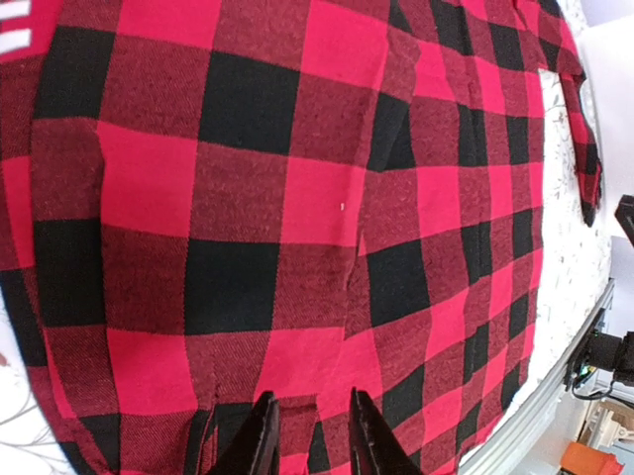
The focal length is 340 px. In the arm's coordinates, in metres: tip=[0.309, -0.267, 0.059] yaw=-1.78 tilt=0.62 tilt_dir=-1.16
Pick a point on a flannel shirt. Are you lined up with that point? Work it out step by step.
Flannel shirt: at (280, 197)
Going straight down, the gripper lands at: (256, 344)
Gap right in the picture ≈ 0.012 m
Gap up in the picture ≈ 0.062 m
Picture right, in the arm's axes = (cos(yaw), sin(yaw)) = (cos(-1.78), sin(-1.78)) = (-0.208, -0.978)
Picture up, in the arm's axes = (-sin(yaw), cos(yaw)) = (0.978, -0.208)
Move = gap right × picture right + gap up × picture up = 0.012 × (-0.208, -0.978) + 0.062 × (0.978, -0.208) = (0.058, -0.025) m
Target = tip + move = (0.309, -0.267) + (0.058, -0.025) = (0.367, -0.292) m
Distance to move = √(0.058² + (-0.025)²) = 0.063 m
Lined up (within 0.02 m)? 0.063 ≥ 0.02, so no
